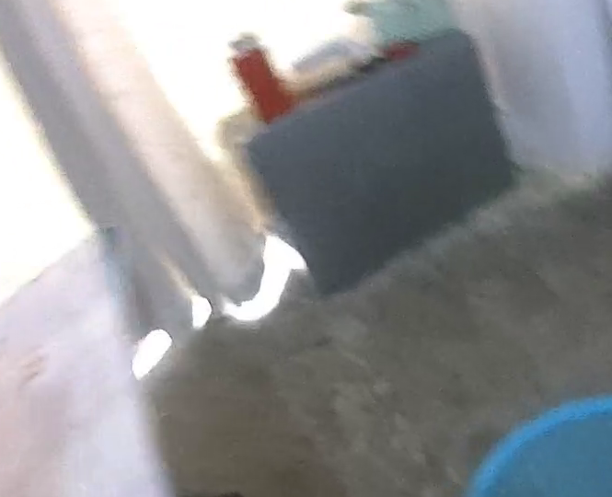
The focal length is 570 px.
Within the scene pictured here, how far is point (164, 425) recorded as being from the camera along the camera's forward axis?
1.127 meters

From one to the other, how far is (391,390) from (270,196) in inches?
17.69

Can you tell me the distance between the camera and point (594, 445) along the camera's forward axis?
0.467 meters

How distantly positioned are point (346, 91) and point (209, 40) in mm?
375

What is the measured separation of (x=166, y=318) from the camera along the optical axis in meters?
1.309

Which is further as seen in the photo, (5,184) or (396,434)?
(5,184)

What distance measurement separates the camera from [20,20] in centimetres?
100.8

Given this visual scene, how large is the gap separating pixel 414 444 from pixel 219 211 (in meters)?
0.699

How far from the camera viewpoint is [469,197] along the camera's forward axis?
4.069 feet

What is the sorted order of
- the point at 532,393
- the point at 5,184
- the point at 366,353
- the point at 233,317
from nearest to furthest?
the point at 532,393 < the point at 366,353 < the point at 5,184 < the point at 233,317

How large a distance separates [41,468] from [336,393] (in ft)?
2.217

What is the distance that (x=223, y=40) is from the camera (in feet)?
4.108

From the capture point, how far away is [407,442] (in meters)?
0.800

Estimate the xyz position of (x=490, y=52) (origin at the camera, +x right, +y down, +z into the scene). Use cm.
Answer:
(42.0, -49.3, 128.2)

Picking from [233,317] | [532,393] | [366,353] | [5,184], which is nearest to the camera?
[532,393]

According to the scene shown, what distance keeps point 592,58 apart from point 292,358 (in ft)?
2.967

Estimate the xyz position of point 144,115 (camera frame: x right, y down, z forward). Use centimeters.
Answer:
(-34.5, -28.6, 114.5)

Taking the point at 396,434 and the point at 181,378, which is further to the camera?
the point at 181,378

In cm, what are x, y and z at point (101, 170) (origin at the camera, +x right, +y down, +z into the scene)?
(-46.0, -18.8, 121.4)

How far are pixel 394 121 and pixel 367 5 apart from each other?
0.268 m

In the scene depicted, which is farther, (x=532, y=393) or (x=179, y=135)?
(x=179, y=135)

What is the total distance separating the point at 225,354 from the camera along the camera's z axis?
1.238 m

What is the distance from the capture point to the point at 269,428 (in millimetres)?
970
